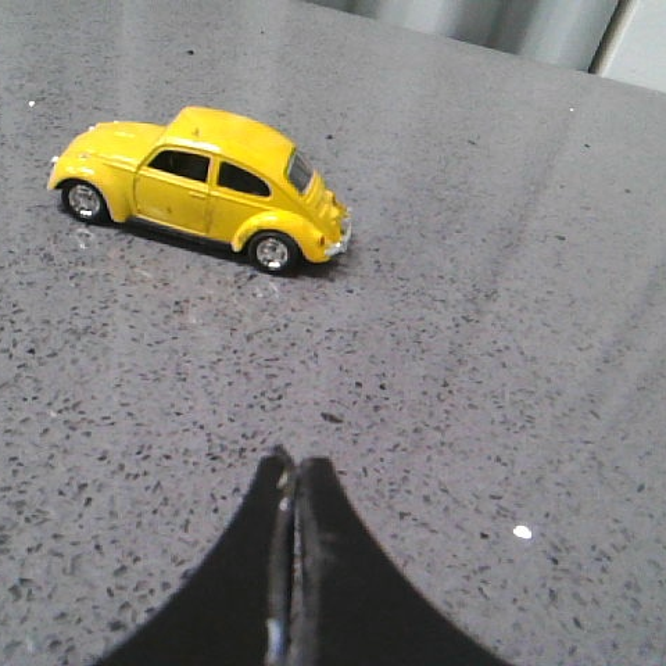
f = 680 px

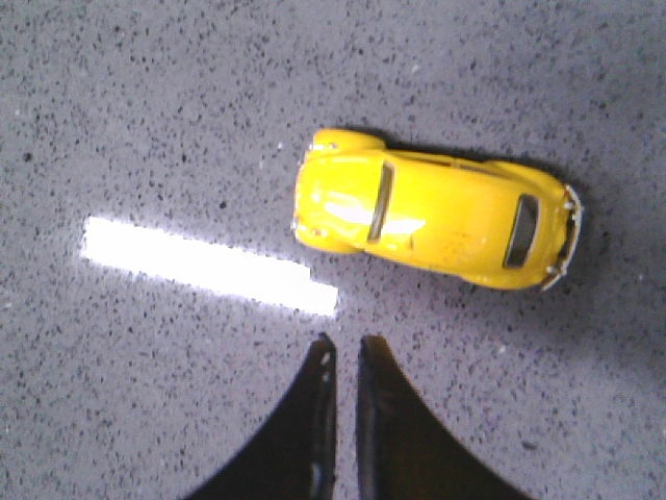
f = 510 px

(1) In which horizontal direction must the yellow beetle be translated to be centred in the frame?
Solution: left
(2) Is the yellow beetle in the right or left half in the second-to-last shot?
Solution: left
